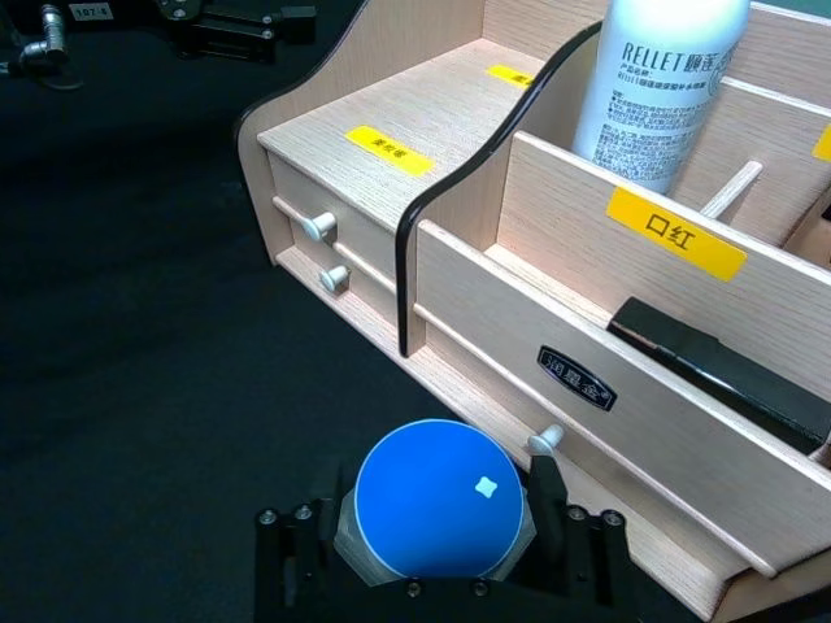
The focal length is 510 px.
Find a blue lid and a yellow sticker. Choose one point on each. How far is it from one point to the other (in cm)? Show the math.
Blue lid: pixel (439, 502), depth ≈ 16.0 cm
Yellow sticker: pixel (656, 223), depth ≈ 18.4 cm
Difference in the image plane ≈ 12.2 cm
Depth difference = 18.4 − 16.0 = 2.4 cm
Distance = √(difference in the image plane² + depth difference²) = √(12.2² + 2.4²) = 12.4 cm
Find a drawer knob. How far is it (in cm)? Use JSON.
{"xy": [318, 226], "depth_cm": 24.0}
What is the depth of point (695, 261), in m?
0.18
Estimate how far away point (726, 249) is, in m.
0.17
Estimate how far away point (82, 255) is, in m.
0.32
